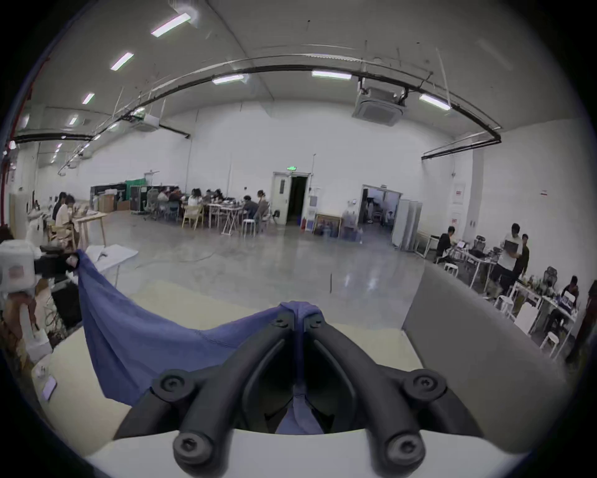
Need the farther of the surface at 288,111 and the surface at 178,290 from the camera.
Answer:
the surface at 288,111
From where the camera stands, is the surface at 432,205 or the surface at 171,169 closer?
Answer:
the surface at 432,205
Estimate the real-world distance between the surface at 288,111 and the surface at 447,176.
Answer:
approx. 24.8 ft
